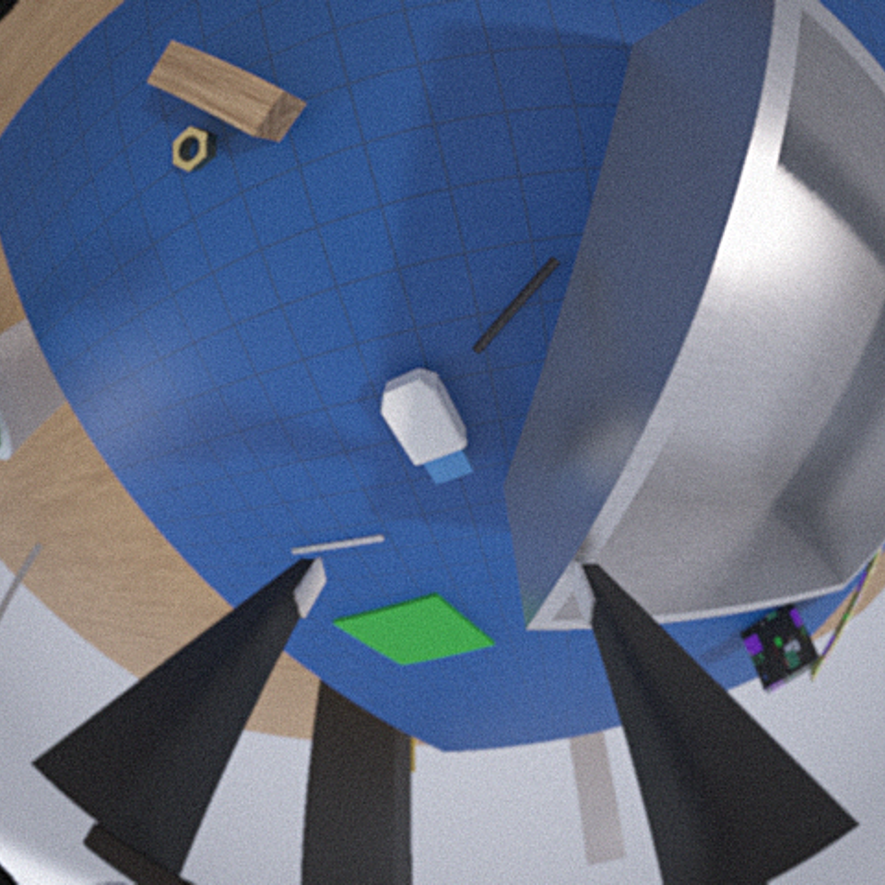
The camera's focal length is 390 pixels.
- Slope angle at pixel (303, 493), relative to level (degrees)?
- 0°
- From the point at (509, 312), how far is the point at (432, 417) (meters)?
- 0.052m
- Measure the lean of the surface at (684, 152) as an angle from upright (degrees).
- 0°
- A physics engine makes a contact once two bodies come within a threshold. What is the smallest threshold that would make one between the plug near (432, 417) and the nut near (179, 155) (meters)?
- 0.122m
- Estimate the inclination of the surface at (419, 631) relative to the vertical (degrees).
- 90°
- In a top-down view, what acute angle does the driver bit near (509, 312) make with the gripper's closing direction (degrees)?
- 51°
